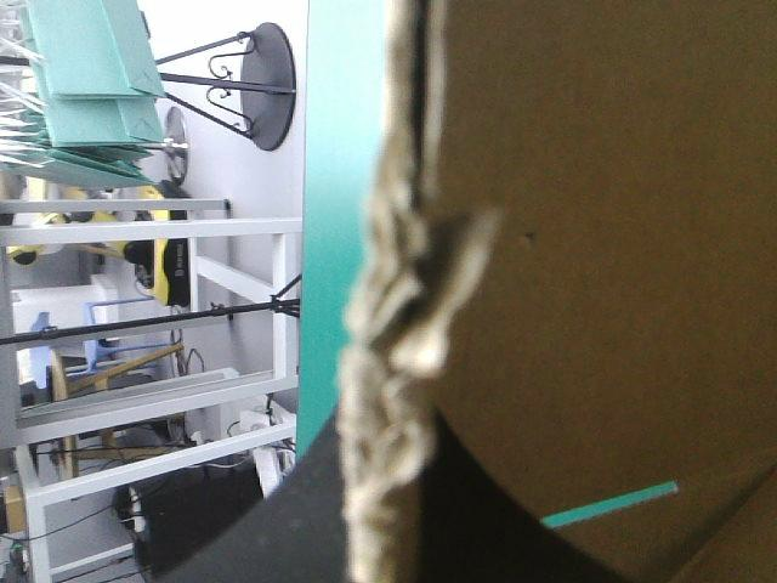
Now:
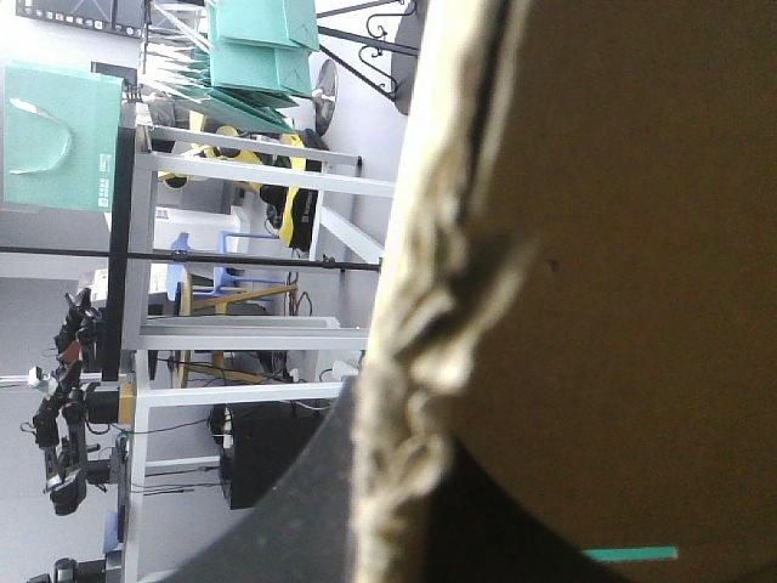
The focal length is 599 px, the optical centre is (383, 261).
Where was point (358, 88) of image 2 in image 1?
[212, 130]
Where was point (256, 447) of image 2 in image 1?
[172, 522]
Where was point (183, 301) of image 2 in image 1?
[57, 386]
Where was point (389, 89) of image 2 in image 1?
[244, 127]
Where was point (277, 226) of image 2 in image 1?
[149, 286]
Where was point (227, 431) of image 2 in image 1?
[137, 513]
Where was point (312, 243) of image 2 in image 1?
[192, 296]
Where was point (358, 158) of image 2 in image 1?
[225, 201]
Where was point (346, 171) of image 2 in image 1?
[215, 216]
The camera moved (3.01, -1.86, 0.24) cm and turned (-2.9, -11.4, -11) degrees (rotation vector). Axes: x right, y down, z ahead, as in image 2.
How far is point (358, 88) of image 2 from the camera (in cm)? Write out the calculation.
Match in image 1: (212, 130)
Lens distortion: small
Without the rotation = (212, 130) rotated by (2.9, 11.4, 11) degrees = (364, 84)
Parallax in x = 364 − 358 = 6 px, too small to triangulate
Estimated depth ≈ 303.4 cm
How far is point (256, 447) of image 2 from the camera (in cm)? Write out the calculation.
Match in image 1: (172, 522)
Lens distortion: small
Without the rotation = (172, 522) rotated by (2.9, 11.4, 11) degrees = (262, 443)
Parallax in x = 262 − 256 = 6 px, too small to triangulate
Estimated depth ≈ 234.0 cm
